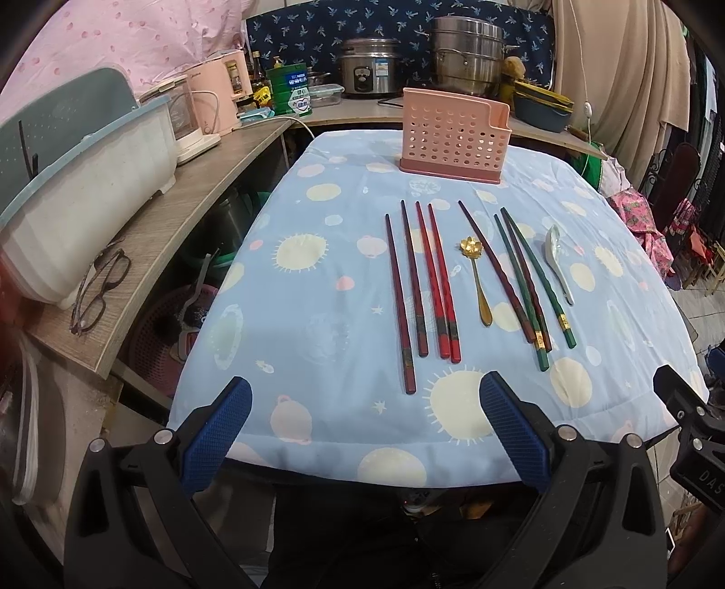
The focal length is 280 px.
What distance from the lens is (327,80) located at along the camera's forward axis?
954mm

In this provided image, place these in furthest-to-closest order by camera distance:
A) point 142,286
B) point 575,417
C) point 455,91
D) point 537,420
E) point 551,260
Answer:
point 455,91 > point 551,260 > point 142,286 > point 575,417 > point 537,420

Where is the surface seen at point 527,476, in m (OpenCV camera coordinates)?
(0.050, 0.056, 0.061)

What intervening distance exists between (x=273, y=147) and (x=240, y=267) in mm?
595

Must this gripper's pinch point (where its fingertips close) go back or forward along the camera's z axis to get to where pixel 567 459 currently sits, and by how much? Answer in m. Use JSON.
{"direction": "back", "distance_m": 0.081}

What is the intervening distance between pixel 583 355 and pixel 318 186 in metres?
0.43

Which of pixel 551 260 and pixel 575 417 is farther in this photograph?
pixel 551 260

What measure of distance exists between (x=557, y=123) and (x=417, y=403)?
1.03 meters

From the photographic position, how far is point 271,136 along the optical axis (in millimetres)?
536

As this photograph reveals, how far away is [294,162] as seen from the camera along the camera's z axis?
0.83 m

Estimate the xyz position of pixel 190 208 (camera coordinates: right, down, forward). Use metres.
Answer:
(-0.251, -0.124, 0.335)

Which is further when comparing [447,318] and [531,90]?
[531,90]

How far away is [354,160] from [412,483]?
0.50 metres

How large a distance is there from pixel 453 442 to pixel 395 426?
0.152 feet

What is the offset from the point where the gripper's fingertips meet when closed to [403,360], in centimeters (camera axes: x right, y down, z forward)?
(3.4, 2.1, 9.6)

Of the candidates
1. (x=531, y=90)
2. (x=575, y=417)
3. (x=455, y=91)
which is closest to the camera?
(x=575, y=417)

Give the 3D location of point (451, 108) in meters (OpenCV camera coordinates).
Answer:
(0.135, -0.285, 0.343)

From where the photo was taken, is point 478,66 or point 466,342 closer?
point 466,342

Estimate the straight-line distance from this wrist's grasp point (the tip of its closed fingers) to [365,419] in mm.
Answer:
87

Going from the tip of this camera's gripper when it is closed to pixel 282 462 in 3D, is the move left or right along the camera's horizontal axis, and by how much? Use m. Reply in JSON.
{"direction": "left", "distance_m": 0.061}

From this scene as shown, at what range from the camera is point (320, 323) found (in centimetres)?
25.4

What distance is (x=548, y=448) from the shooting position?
0.185 feet

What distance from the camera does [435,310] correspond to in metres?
0.26

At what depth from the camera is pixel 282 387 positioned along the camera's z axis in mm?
213

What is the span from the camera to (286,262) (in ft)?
1.01

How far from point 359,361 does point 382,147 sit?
0.47 m

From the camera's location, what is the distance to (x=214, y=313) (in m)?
0.27
